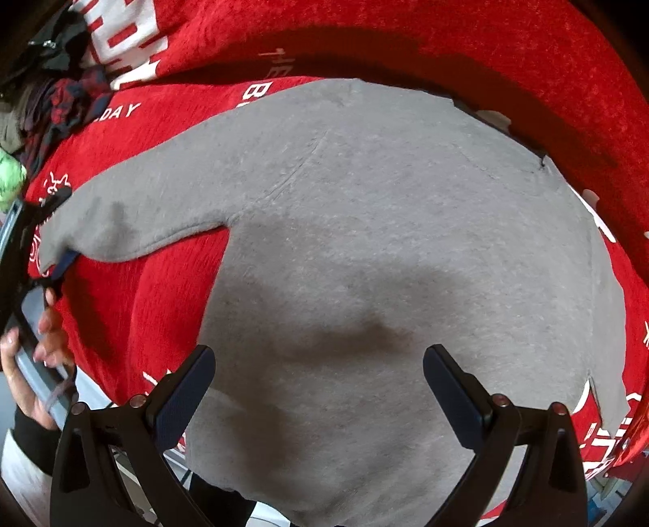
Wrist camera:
Q: how far between the point at (451, 335) and the grey sweatshirt at (385, 243)
Measure in centimeters.
A: 8.7 cm
Q: How far from the camera would you say the grey sweatshirt at (385, 243) is (centimeters)?
A: 17.7 cm
Q: depth from camera for the point at (298, 293)
Measure in centimeters.
A: 17.6 cm
Q: Relative to the camera, is the point at (482, 436) farther off than the point at (427, 223)?
A: no
Q: Can you tell if the point at (261, 286) is more than 9 cm away from the camera?
A: yes
Q: How much distance separates the camera from the point at (444, 102) (centimeters)?
A: 18.7 cm
Q: Say which is more distant from the camera: the point at (146, 212) or the point at (451, 335).
A: the point at (146, 212)
Q: What is the distance between the point at (146, 212) and the point at (261, 286), measured point to point (centimeters)?
A: 15.9 cm
